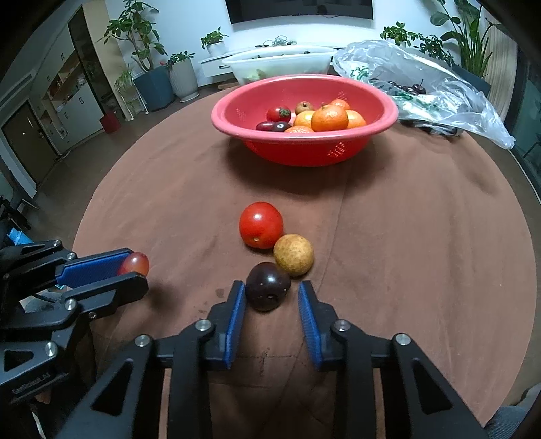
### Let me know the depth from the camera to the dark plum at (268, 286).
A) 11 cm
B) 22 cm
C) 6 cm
A)

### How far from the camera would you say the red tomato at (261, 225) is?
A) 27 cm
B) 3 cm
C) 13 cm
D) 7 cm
C)

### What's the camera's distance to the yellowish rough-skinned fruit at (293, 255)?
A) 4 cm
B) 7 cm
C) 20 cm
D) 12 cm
D)

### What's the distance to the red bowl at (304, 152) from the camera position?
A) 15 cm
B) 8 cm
A)

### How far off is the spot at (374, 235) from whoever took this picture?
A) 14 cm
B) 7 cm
A)

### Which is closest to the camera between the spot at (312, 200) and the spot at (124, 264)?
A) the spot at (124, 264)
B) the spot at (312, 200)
A)

